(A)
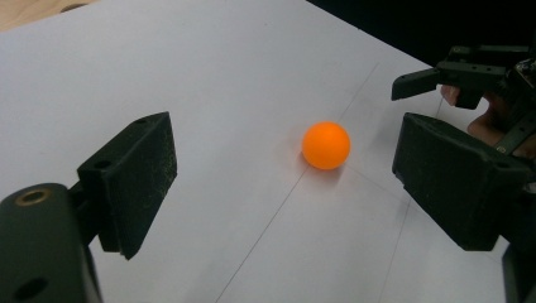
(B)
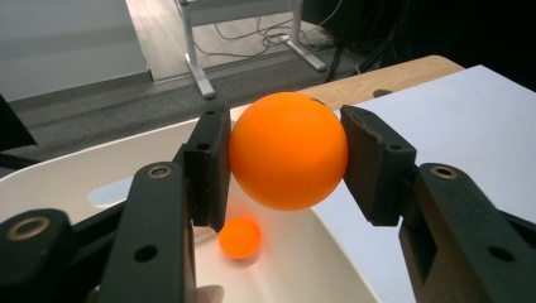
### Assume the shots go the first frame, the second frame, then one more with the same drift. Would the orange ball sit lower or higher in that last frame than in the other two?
Lower.

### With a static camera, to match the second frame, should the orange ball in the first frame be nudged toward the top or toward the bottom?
Toward the bottom.

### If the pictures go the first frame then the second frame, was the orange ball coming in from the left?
No.

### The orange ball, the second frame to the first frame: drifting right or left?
Right.

